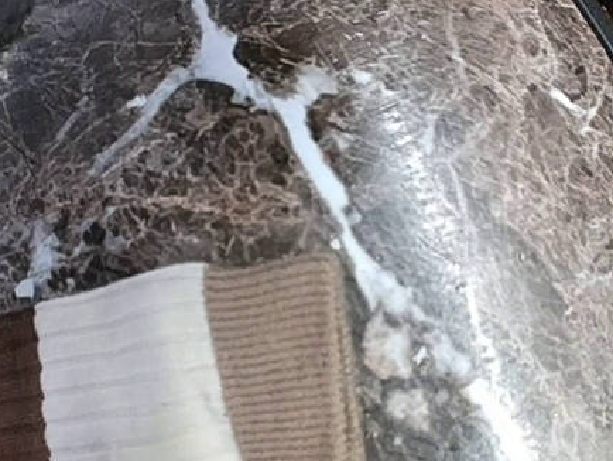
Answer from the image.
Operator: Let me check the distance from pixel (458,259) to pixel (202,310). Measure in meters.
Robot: Approximately 0.06 meters.
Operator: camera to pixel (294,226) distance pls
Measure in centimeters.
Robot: About 11 centimeters from the camera.
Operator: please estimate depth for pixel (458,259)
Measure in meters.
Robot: Maybe 0.11 meters.
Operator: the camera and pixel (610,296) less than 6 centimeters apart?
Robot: nope
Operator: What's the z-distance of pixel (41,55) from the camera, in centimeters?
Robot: It's roughly 12 centimeters from the lens.
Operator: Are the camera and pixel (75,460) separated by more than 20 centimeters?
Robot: nope
